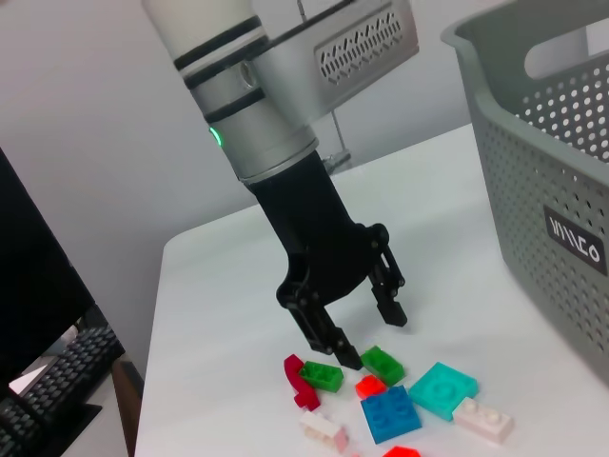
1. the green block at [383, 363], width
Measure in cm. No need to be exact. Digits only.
2
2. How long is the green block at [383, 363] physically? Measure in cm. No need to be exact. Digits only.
3
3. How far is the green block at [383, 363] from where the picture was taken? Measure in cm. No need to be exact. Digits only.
41
